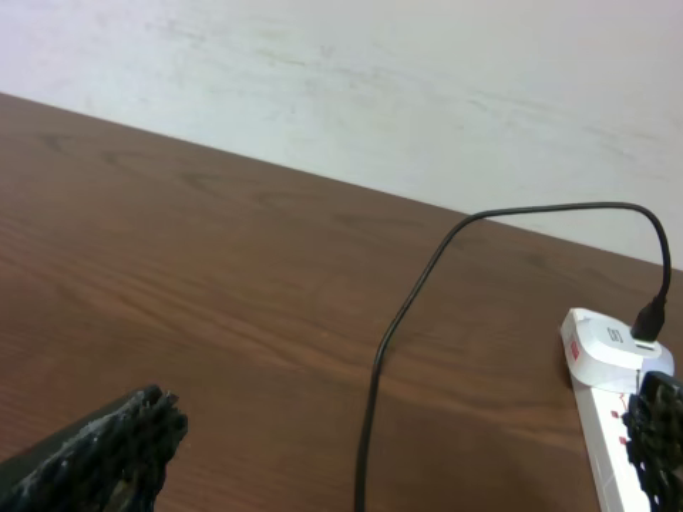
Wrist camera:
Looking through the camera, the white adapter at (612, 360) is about 32.1 cm away.
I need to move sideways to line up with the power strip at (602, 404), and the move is 14.5 cm to the right.
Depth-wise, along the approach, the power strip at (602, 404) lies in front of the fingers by 17.6 cm.
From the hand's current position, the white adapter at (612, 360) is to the right.
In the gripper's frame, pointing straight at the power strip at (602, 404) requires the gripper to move down.
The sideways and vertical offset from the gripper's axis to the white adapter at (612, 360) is 15.3 cm to the right and 13.0 cm down.
